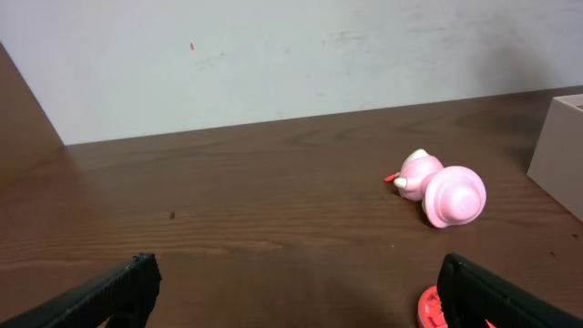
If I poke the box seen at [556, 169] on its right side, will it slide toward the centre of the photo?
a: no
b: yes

b

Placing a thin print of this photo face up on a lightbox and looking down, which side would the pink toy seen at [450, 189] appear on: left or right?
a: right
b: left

a

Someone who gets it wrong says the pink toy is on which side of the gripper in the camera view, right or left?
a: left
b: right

a

